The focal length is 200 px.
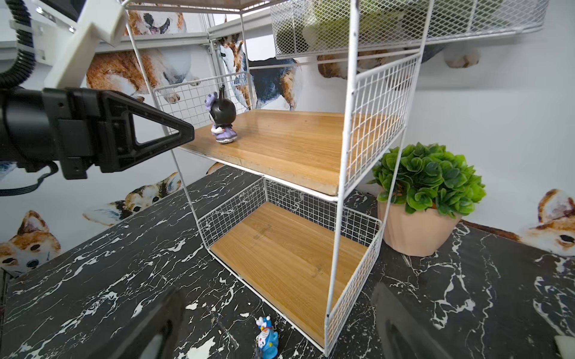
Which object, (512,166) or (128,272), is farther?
(128,272)

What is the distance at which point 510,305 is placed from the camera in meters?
0.299

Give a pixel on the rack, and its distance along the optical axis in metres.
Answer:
[348, 124], 0.120 metres

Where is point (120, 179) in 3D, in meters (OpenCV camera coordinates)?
(-0.491, -0.006, 0.624)

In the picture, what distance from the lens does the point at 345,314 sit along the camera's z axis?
0.306 m

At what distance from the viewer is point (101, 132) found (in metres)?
0.165

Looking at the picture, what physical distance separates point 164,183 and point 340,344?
0.696 m

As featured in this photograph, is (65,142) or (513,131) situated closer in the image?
(65,142)

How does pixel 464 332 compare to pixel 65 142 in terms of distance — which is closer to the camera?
pixel 65 142

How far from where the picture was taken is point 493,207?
40.4 centimetres

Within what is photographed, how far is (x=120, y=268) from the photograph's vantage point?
0.445 m

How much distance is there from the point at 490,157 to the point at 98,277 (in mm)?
822

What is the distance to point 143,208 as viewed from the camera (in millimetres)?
690

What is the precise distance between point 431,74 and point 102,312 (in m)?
0.747

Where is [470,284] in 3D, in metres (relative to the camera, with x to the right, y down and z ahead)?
(0.314, 0.157, 0.329)

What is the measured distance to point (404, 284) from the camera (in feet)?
1.123

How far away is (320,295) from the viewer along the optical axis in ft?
1.092

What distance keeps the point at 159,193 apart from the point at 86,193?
189 mm
